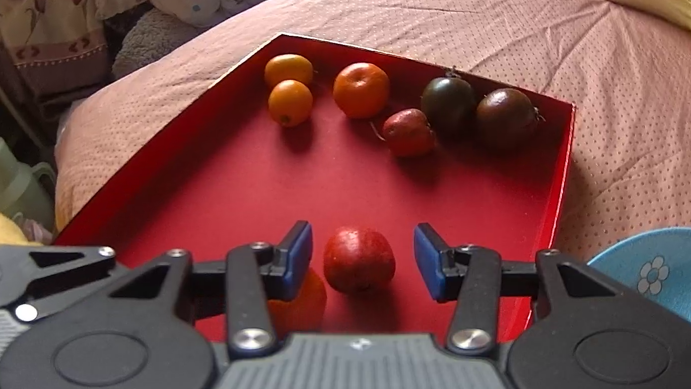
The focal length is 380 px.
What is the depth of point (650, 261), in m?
0.146
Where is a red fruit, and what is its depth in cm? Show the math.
Location: (357, 256)
Endpoints: (323, 260), (394, 260)
Apparent span = 394 - 323 = 71 px
Actual span ≈ 3.3 cm
Depth = focal length × actual span / apparent span = 380 × 3.3 / 71 = 17.7 cm
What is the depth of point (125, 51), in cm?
68.8
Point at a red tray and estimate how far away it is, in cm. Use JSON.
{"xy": [223, 179], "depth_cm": 24.2}
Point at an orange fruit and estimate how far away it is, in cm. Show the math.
Location: (360, 85)
Endpoints: (333, 90), (389, 90)
Apparent span = 389 - 333 = 56 px
Actual span ≈ 3.9 cm
Depth = focal length × actual span / apparent span = 380 × 3.9 / 56 = 26.5 cm
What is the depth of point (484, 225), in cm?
19.8
